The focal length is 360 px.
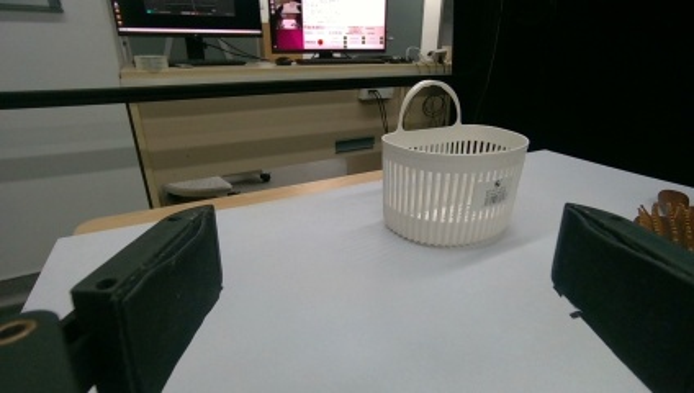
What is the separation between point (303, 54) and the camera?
5.935ft

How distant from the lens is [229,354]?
237 mm

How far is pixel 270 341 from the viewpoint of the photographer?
0.814 feet

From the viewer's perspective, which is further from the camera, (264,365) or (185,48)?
(185,48)

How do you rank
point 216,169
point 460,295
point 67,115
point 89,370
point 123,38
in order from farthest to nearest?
point 123,38 → point 216,169 → point 67,115 → point 460,295 → point 89,370

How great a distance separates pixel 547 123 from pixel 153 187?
164.9 centimetres

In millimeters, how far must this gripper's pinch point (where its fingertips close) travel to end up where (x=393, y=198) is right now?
264

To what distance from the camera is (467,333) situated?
254 millimetres

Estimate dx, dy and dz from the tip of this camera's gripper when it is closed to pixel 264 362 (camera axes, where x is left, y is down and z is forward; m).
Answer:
(0.064, 0.101, 0.118)

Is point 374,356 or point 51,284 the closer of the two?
point 374,356

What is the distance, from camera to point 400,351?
0.240 metres

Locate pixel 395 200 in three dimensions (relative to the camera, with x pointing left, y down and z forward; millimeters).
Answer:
(-50, 4, 374)

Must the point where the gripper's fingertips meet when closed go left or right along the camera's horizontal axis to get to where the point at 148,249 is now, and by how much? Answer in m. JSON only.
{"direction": "left", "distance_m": 0.047}

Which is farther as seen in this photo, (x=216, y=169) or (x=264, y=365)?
(x=216, y=169)

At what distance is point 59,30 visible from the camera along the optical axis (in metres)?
1.083

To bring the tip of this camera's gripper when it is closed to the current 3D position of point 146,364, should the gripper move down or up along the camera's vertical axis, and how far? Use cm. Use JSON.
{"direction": "down", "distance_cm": 2.1}

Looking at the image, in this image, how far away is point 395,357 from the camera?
23.5 cm

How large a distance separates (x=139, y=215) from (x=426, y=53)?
1799 mm

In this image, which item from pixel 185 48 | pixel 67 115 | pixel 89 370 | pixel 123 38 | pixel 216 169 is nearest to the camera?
pixel 89 370

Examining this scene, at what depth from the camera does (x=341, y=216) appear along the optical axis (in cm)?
43.4

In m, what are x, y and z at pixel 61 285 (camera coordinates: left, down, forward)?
(0.249, 0.077, 0.306)

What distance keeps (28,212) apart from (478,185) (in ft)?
4.874

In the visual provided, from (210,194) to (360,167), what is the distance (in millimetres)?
855

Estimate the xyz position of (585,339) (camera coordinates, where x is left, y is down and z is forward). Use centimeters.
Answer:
(-16.7, 10.1, 24.8)

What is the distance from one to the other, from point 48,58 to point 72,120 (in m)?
0.192

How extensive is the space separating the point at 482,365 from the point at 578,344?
75 millimetres

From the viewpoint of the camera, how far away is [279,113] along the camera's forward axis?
150.1 centimetres
